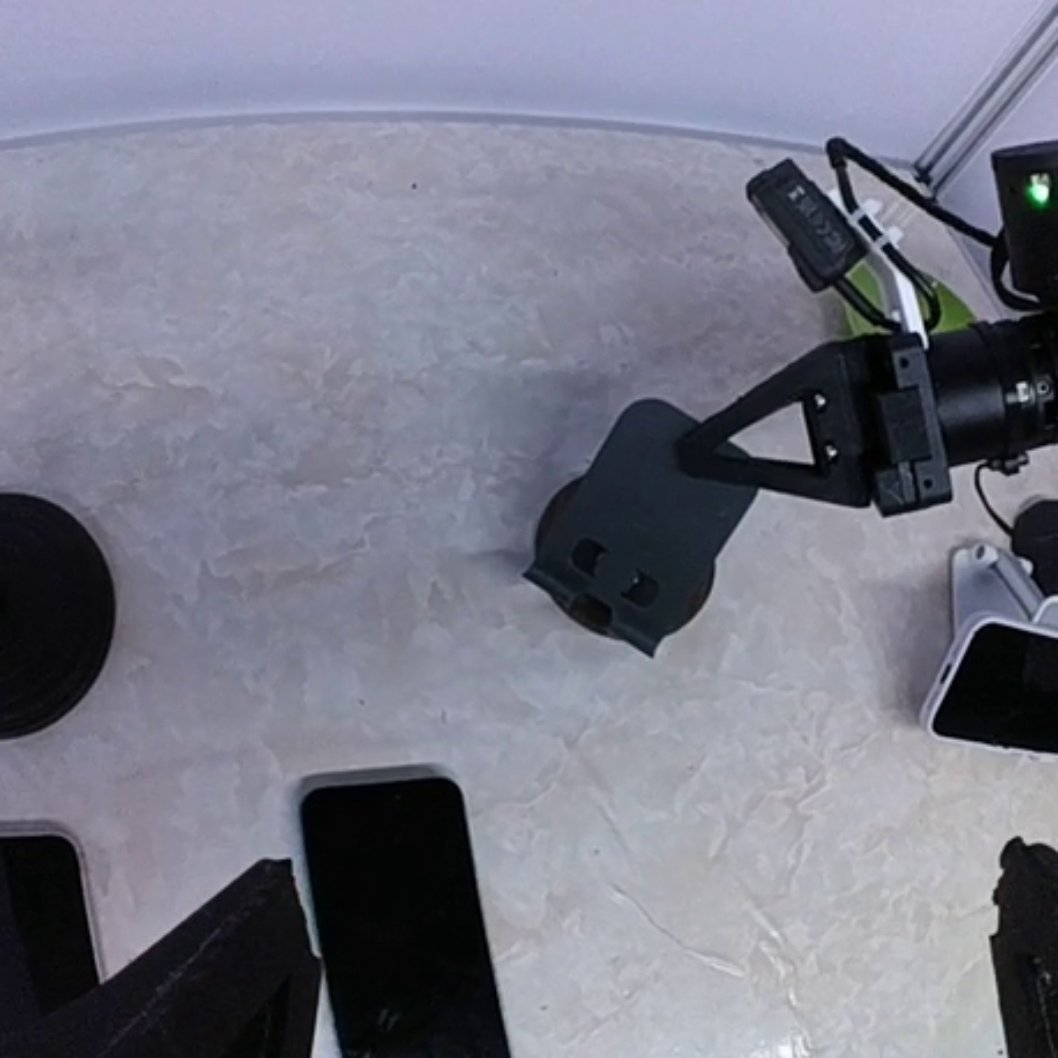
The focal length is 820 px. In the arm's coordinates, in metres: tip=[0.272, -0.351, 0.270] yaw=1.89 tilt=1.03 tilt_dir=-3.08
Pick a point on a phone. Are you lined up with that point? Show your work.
Phone: at (396, 902)
Spot straight below the gripper: (417, 920)
Error right in the image ≈ -0.009 m
Error up in the image ≈ 0.007 m
Image right, in the arm's axes = (cos(yaw), sin(yaw)) = (cos(1.89), sin(1.89)) = (-0.314, 0.949)
Image up, in the arm's axes = (-sin(yaw), cos(yaw)) = (-0.949, -0.314)
Move = error right · image right + error up · image up = -0.009 · (-0.314, 0.949) + 0.007 · (-0.949, -0.314) = (-0.004, -0.011) m
Target = tip + move = (0.272, -0.351) + (-0.004, -0.011) = (0.268, -0.362) m
Length of the move = √((-0.004)² + (-0.011)²) = 0.012 m
Lined up (within 0.02 m)? 0.012 < 0.02, so yes
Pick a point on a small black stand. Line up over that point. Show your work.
Small black stand: at (5, 578)
Spot straight below the gripper: (417, 920)
Error right in the image ≈ -0.201 m
Error up in the image ≈ 0.115 m
Image right, in the arm's axes = (cos(yaw), sin(yaw)) = (cos(1.89), sin(1.89)) = (-0.314, 0.949)
Image up, in the arm's axes = (-sin(yaw), cos(yaw)) = (-0.949, -0.314)
Move = error right · image right + error up · image up = -0.201 · (-0.314, 0.949) + 0.115 · (-0.949, -0.314) = (-0.046, -0.227) m
Target = tip + move = (0.272, -0.351) + (-0.046, -0.227) = (0.226, -0.578) m
Length of the move = √((-0.046)² + (-0.227)²) = 0.232 m
Lined up before moving (within 0.02 m)? 0.232 ≥ 0.02, so no
